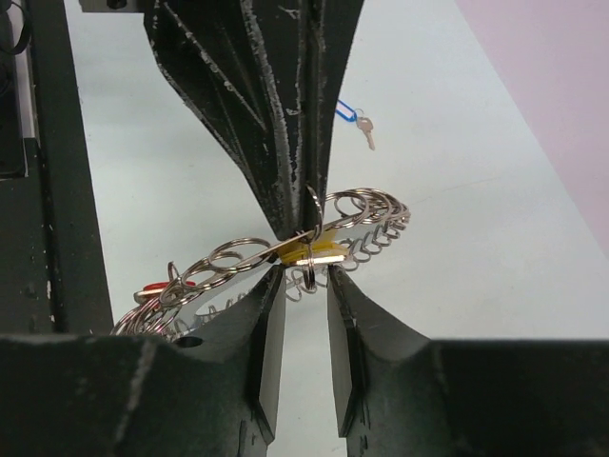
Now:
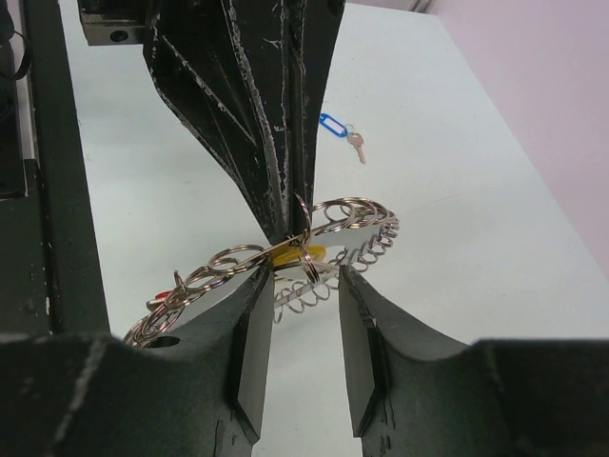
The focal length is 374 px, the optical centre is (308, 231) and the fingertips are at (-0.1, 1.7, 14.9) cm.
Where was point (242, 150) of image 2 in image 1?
[249, 135]
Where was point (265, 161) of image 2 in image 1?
[276, 148]
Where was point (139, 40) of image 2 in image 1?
[139, 8]
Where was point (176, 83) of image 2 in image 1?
[179, 58]
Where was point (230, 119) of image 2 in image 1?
[238, 100]
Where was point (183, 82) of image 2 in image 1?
[186, 57]
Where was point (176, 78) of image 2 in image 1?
[179, 52]
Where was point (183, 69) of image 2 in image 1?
[187, 43]
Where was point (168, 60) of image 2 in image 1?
[171, 31]
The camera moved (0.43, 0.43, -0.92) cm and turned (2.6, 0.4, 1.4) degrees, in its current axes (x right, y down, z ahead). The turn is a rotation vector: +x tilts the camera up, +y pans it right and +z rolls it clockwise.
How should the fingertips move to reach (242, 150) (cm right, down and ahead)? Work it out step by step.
Match in image 1: (249, 135)
Lens distortion: small
Without the rotation = (249, 135) rotated by (-2.6, -0.4, -1.4) degrees = (245, 154)
Shift in y = 154 − 150 = 4 px, too small to triangulate
Depth by eye ≈ 13.8 cm
Right of the camera = (x − centre x) × depth ÷ focal length = (242 − 308) × 13.8 ÷ 374 = -2.4 cm
Down from the camera = (y − centre y) × depth ÷ focal length = (150 − 231) × 13.8 ÷ 374 = -3.0 cm
From the fingertips = (right, down, depth) − fingertips = (-2.4, -3.0, 13.8) − (-0.1, 1.7, 14.9) = (-2.3, -4.7, -1.1) cm
Is that point where the fingertips would close? no
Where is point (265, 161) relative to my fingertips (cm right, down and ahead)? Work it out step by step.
Match in image 1: (276, 148)
Lens distortion: small
Without the rotation = (276, 148) rotated by (-2.6, -0.4, -1.4) degrees = (272, 166)
Shift in x = 272 − 265 = 7 px, too small to triangulate
Depth by eye ≈ 13.0 cm
Right of the camera = (x − centre x) × depth ÷ focal length = (265 − 308) × 13.0 ÷ 374 = -1.5 cm
Down from the camera = (y − centre y) × depth ÷ focal length = (161 − 231) × 13.0 ÷ 374 = -2.4 cm
From the fingertips = (right, down, depth) − fingertips = (-1.5, -2.4, 13.0) − (-0.1, 1.7, 14.9) = (-1.4, -4.1, -1.9) cm
Is that point where the fingertips would close? no
